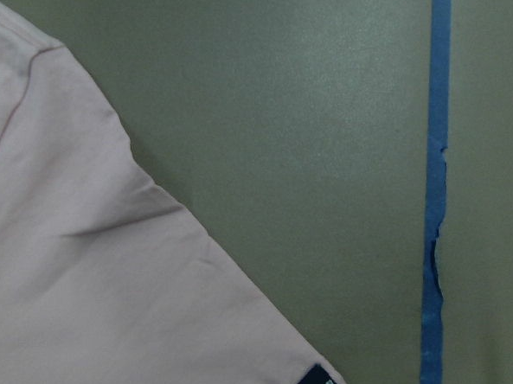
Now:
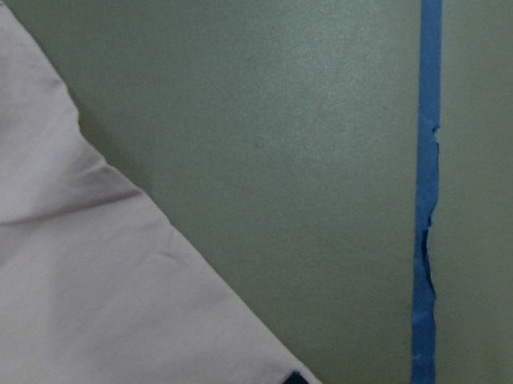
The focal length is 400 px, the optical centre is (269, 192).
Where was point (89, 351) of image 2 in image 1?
[141, 343]
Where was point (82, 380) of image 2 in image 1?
[135, 367]
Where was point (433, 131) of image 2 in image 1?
[441, 151]
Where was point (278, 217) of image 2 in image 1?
[302, 229]
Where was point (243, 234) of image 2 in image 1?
[271, 244]
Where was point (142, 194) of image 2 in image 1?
[184, 209]
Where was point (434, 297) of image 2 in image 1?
[441, 300]
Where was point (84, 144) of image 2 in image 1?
[136, 167]
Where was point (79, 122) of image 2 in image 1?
[131, 148]
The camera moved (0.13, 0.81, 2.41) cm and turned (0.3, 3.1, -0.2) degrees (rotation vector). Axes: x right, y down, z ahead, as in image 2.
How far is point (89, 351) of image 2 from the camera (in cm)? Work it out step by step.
Match in image 1: (141, 343)
Lens distortion: small
Corrected for the turn = (141, 343) rotated by (-0.3, -3.1, 0.2) degrees = (116, 348)
Parallax in x = 116 - 89 = 27 px
Pixels from centre = 116 - 269 = -153 px
Depth = (focal length · move right - pixels from centre · move ahead) / parallax = (400 · 0.13 - (-153) · 2.41) / 27 = (52 - (-368.73)) / 27 = 420.73 / 27 = 15.6 cm
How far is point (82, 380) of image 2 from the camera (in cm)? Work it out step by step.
Match in image 1: (135, 367)
Lens distortion: small
Corrected for the turn = (135, 367) rotated by (-0.3, -3.1, 0.2) degrees = (109, 373)
Parallax in x = 109 - 82 = 27 px
Pixels from centre = 109 - 269 = -160 px
Depth = (focal length · move right - pixels from centre · move ahead) / parallax = (400 · 0.13 - (-160) · 2.41) / 27 = (52 - (-385.6)) / 27 = 437.6 / 27 = 16.2 cm
